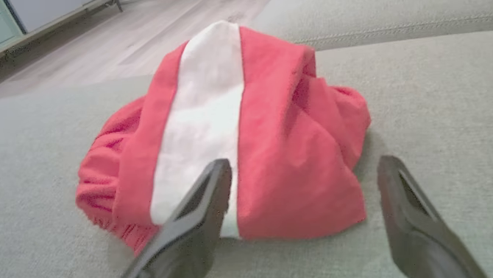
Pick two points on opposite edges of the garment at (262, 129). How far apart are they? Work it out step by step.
True size ≈ 16.6 cm
Edge pixels: (93, 143), (370, 121)
Size in the image = √((370 − 93)² + (143 − 121)²) = 278 px
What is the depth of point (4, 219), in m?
0.26
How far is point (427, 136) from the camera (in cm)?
23.3
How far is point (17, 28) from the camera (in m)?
2.02
